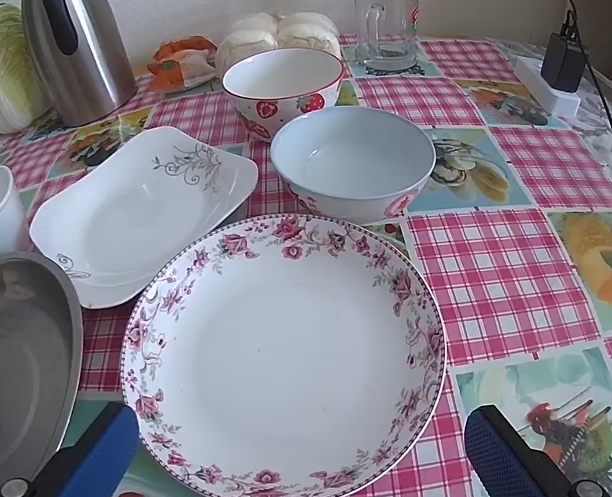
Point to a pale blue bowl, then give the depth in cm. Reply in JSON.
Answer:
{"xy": [351, 165], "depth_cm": 29.7}

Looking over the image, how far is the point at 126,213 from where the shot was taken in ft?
1.03

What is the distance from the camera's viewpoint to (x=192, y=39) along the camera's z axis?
50.5cm

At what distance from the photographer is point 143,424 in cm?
17.4

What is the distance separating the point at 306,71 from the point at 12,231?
32.6 cm

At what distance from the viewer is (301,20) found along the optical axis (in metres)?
0.42

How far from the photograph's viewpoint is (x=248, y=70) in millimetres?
371

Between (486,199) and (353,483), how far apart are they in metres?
0.25

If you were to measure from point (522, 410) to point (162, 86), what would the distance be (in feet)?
1.63

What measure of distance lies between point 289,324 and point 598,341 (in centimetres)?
21.3

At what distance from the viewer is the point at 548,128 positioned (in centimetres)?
37.1

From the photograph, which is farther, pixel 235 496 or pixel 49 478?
pixel 235 496

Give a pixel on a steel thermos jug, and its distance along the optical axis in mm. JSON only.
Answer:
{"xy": [73, 30], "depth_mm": 338}

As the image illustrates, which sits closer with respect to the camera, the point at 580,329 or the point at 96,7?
the point at 580,329

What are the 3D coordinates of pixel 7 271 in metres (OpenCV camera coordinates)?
(-0.248, 0.012, 0.259)

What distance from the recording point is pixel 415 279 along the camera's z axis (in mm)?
219

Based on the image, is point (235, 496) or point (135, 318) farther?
point (135, 318)

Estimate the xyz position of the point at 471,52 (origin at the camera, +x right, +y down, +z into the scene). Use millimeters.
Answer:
(249, -305, 509)

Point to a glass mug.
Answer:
(385, 25)

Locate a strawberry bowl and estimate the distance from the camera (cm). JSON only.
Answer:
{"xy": [281, 86], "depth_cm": 39.6}

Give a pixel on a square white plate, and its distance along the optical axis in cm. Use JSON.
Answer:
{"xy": [143, 209], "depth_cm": 31.4}

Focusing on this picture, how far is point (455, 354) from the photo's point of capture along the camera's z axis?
217 mm

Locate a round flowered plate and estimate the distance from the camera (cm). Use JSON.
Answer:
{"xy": [283, 357], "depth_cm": 21.9}
